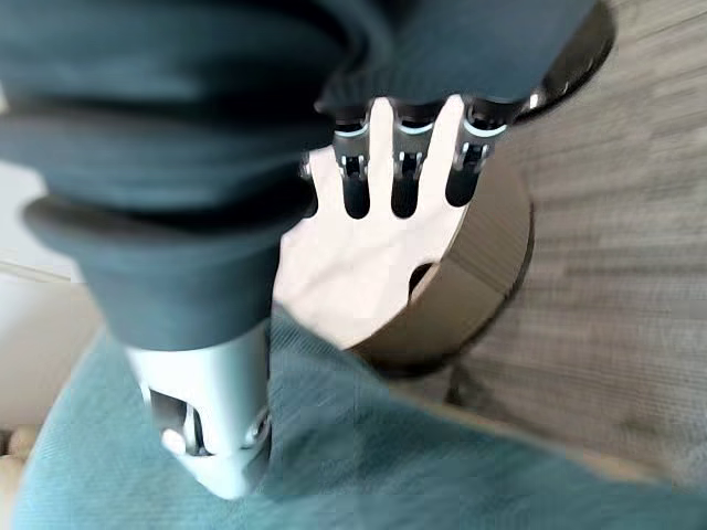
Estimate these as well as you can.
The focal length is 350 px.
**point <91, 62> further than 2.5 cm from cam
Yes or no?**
Yes

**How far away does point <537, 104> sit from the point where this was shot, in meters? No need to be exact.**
0.71 m

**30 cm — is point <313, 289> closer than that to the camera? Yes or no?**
No

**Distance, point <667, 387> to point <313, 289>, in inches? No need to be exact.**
21 in

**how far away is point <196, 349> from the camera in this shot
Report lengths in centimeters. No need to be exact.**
7 cm

